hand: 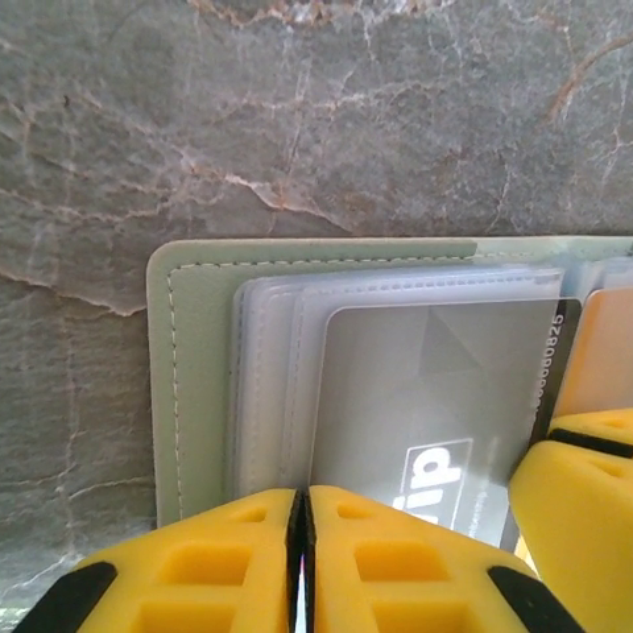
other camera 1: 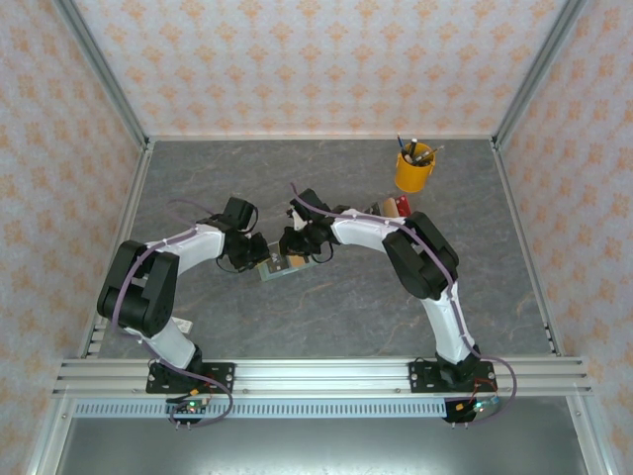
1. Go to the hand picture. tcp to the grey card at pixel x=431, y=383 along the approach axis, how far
12 mm.
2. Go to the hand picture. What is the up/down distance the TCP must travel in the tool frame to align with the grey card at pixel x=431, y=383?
Up by 20 mm.
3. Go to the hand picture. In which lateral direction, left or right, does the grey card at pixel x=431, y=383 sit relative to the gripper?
Right.
